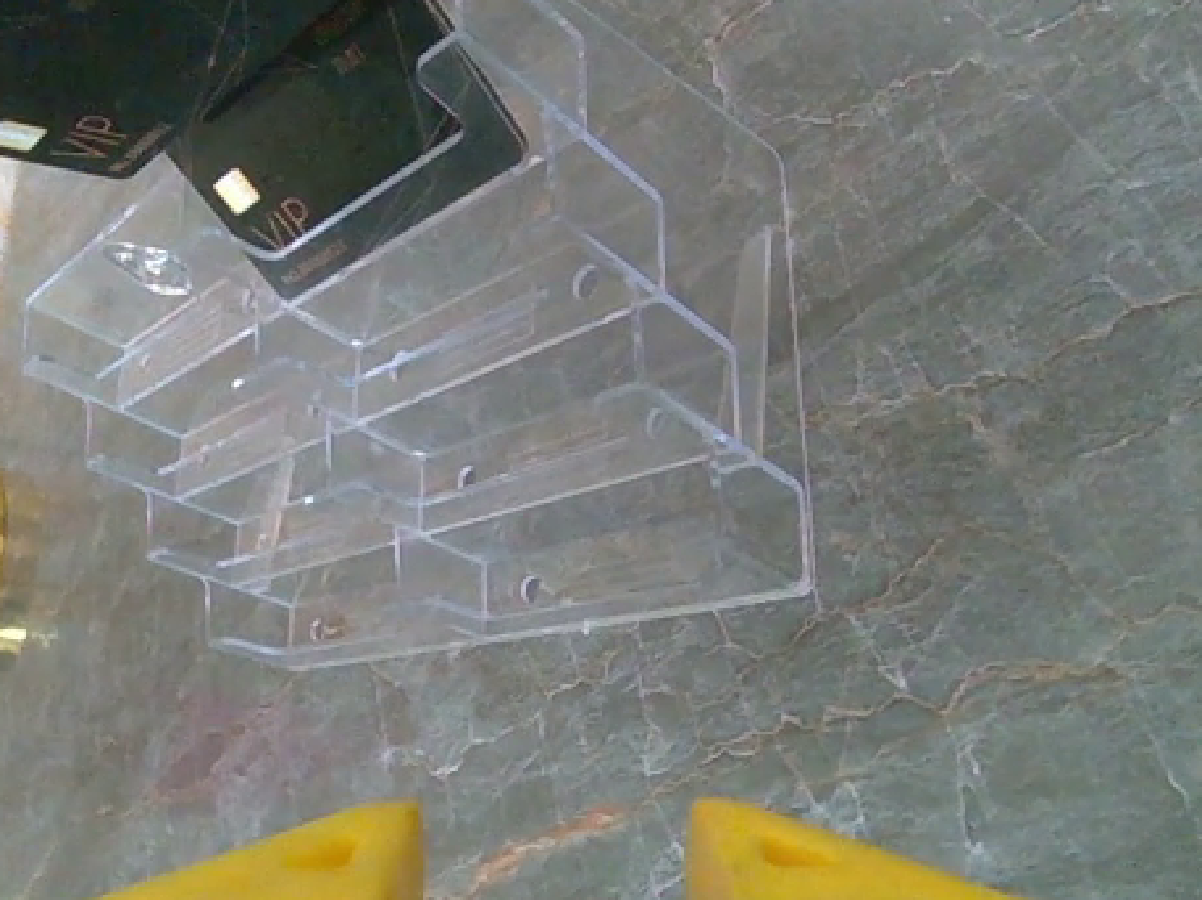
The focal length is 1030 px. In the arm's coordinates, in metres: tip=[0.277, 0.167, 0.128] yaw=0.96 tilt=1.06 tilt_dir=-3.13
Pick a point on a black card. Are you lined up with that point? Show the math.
Black card: at (103, 22)
Where the gripper would land if lowered vertically: (1058, 833)
Gap right in the picture ≈ -0.079 m
Gap up in the picture ≈ 0.127 m
Picture right, in the arm's axes = (cos(yaw), sin(yaw)) = (cos(0.96), sin(0.96)) = (0.574, 0.819)
Picture up, in the arm's axes = (-sin(yaw), cos(yaw)) = (-0.819, 0.574)
Move = gap right * picture right + gap up * picture up = -0.079 * (0.574, 0.819) + 0.127 * (-0.819, 0.574) = (-0.149, 0.008) m
Target = tip + move = (0.277, 0.167) + (-0.149, 0.008) = (0.128, 0.175) m
Distance to move = sqrt((-0.149)^2 + 0.008^2) = 0.149 m
Lined up (within 0.02 m)? 0.149 >= 0.02, so no
